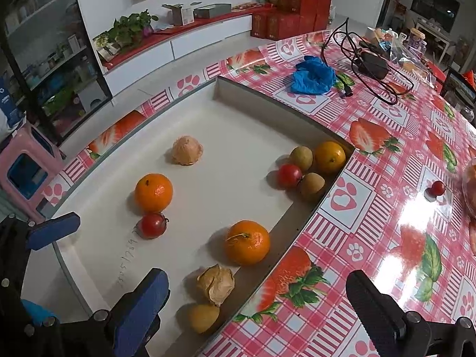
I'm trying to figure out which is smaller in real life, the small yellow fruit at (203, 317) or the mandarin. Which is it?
small yellow fruit

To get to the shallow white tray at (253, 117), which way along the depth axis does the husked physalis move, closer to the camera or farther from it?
farther

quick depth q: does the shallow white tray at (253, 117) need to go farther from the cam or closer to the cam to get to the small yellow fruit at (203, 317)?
closer

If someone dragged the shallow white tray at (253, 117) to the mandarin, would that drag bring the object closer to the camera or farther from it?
closer

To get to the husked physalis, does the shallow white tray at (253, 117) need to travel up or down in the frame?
down

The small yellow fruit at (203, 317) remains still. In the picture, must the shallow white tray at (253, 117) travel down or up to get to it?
down

